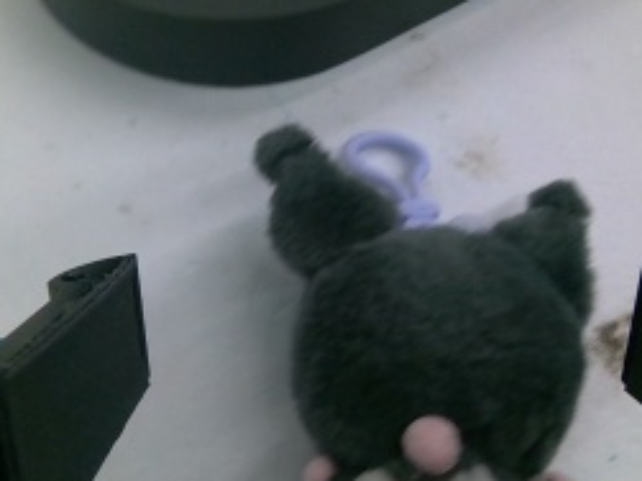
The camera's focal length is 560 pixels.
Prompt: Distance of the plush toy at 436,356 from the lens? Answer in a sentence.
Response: The camera is 103 millimeters from the plush toy at 436,356.

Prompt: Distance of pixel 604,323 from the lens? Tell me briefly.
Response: Around 168 millimeters.

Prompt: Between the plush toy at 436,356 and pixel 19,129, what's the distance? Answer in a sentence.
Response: My estimate is 150 millimeters.

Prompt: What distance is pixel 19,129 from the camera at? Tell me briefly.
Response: 177 millimeters, roughly.

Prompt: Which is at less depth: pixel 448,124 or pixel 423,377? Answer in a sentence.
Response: That's pixel 423,377.

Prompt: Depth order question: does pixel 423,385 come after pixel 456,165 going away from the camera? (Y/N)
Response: N

